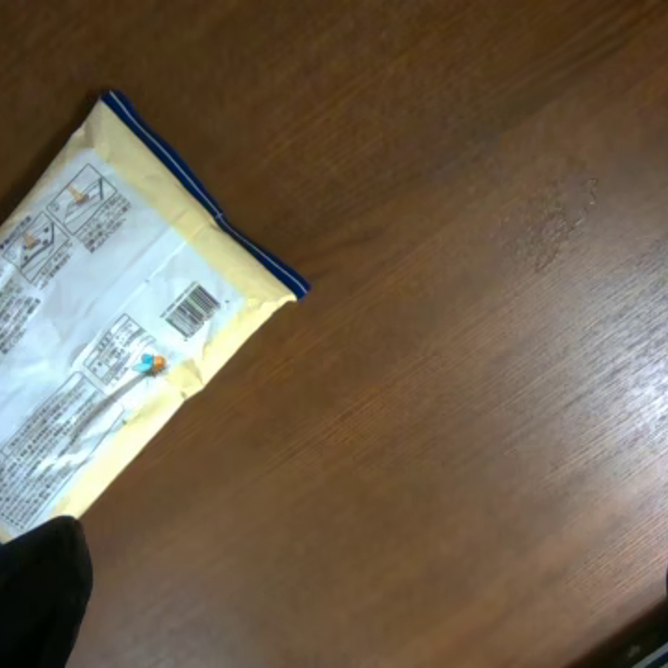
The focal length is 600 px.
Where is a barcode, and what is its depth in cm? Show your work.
Position in the image: (193, 308)
Endpoints: (177, 328), (208, 293)
Size in pixels = √((208 − 177)² + (328 − 293)²) = 47 px
True size ≈ 2.4 cm
Depth = focal length × true size / size in pixels = 600 × 2.4 / 47 = 30.6 cm
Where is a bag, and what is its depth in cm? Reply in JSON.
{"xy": [115, 290], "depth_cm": 29.8}
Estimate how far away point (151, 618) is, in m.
0.370
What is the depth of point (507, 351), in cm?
35.3
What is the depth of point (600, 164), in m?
0.335
